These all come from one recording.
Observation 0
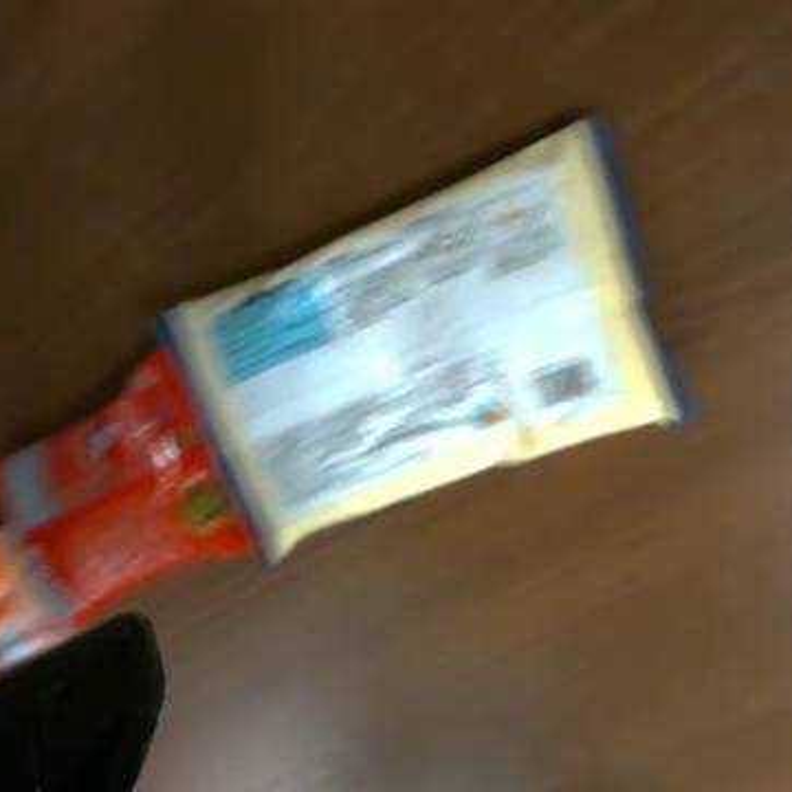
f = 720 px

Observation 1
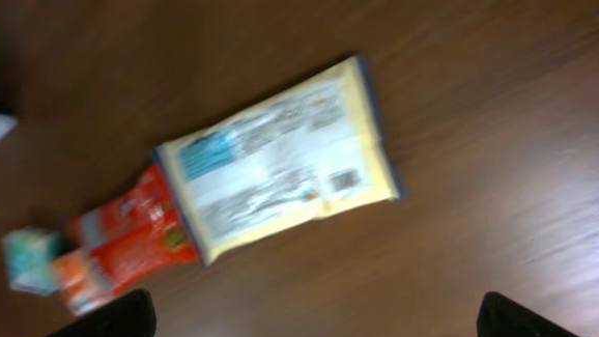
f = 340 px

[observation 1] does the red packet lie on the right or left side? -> Left.
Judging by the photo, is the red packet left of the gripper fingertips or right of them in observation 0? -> Left.
